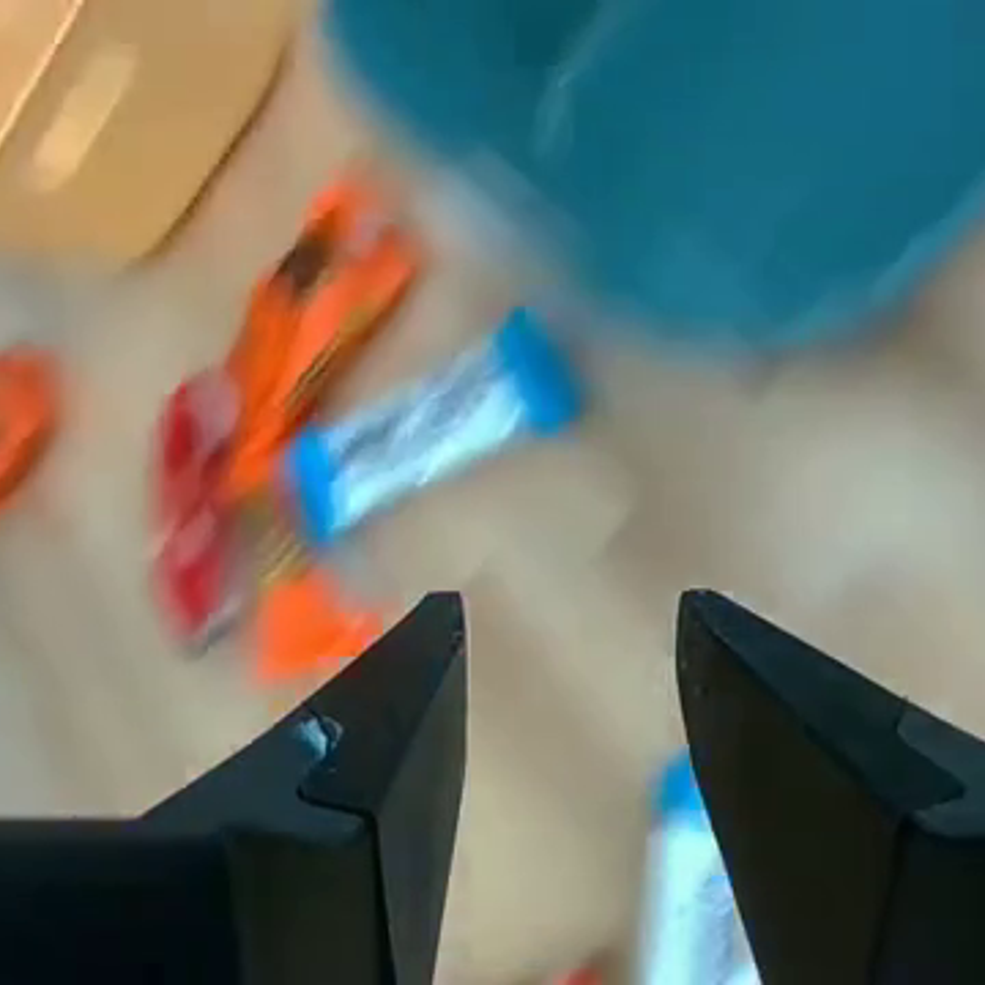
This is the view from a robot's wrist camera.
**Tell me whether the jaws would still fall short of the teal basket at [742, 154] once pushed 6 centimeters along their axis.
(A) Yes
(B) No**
(A)

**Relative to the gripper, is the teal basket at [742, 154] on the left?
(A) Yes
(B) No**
(B)

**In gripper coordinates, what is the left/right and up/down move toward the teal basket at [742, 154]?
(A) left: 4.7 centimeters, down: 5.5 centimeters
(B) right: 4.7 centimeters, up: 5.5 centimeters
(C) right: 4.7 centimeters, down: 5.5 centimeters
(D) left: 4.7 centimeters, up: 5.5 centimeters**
(B)

